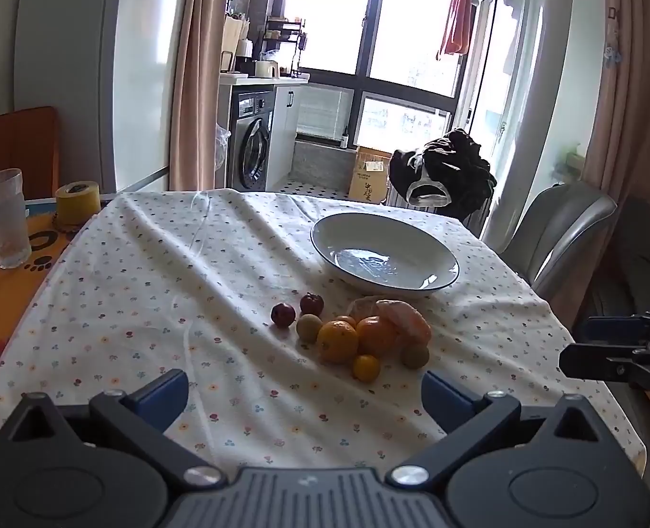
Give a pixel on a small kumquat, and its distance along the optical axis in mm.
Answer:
[366, 368], 306 mm

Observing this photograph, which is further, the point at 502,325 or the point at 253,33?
the point at 253,33

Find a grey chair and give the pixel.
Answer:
[563,237]

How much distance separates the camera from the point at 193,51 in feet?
3.51

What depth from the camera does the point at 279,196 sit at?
0.67 metres

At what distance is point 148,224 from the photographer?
477 millimetres

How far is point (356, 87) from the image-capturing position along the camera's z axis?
105.84 inches

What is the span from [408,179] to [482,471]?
1.42 meters

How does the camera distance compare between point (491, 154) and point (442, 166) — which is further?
point (491, 154)

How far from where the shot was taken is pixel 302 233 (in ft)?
1.79

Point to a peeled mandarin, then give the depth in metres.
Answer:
(399, 320), 0.332 metres

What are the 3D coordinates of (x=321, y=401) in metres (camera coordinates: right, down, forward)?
(-0.002, 0.116, 0.283)

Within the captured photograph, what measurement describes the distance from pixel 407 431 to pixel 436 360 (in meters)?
0.10

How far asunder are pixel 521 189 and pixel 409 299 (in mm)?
1192

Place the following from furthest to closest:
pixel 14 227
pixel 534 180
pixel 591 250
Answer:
1. pixel 534 180
2. pixel 591 250
3. pixel 14 227

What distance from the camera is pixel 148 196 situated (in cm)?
58.8

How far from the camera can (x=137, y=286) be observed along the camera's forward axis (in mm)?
363

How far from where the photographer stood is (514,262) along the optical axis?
1.33 metres

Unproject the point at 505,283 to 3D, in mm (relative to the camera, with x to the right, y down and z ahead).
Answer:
(299, 28, 530)

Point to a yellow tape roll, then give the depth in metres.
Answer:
[78,201], 0.460 metres

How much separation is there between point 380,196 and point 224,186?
4.228ft
